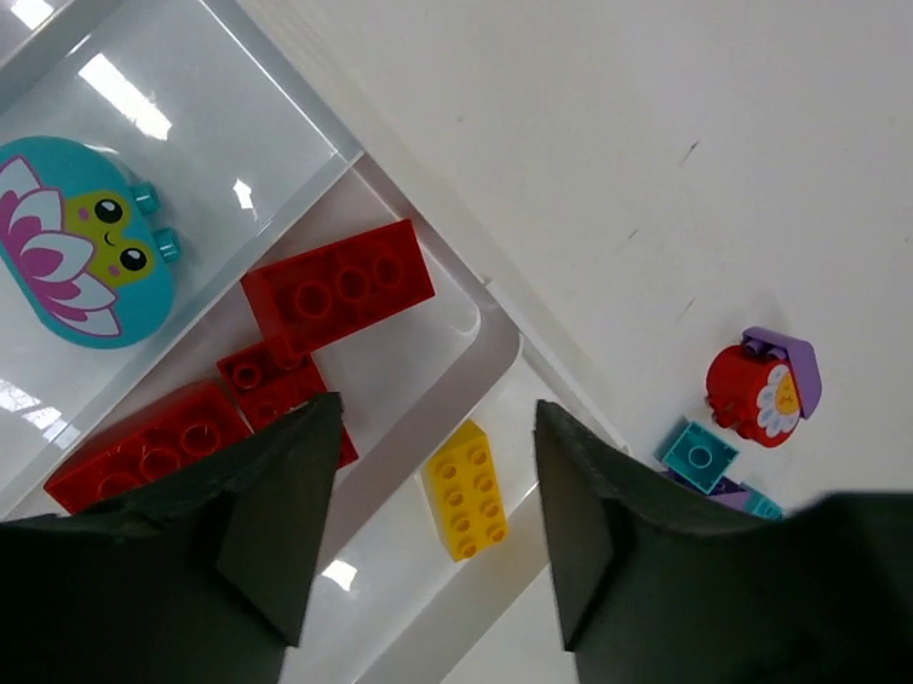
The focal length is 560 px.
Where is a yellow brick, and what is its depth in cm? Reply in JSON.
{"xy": [461, 478], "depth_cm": 26.2}
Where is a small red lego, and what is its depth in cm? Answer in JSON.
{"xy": [194, 421], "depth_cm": 19.9}
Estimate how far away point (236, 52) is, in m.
0.19
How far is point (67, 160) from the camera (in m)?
0.15
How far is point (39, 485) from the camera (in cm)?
20.3
